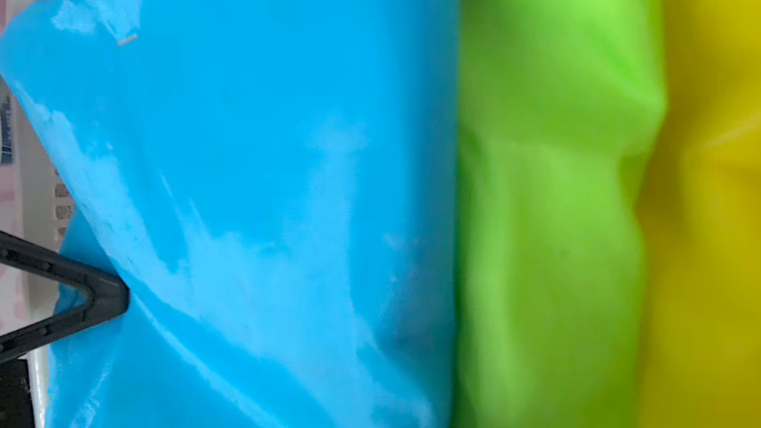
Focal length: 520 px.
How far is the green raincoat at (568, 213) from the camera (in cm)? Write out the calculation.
True size ≈ 2.5 cm
Edges: (458, 210), (635, 215)
Size in pixels = √((635 − 458)² + (215 − 210)²) = 177 px
Distance = focal length × true size / size in pixels = 520 × 2.5 / 177 = 7.3 cm
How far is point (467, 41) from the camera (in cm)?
7.5
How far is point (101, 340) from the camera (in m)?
0.221
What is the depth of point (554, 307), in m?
0.078
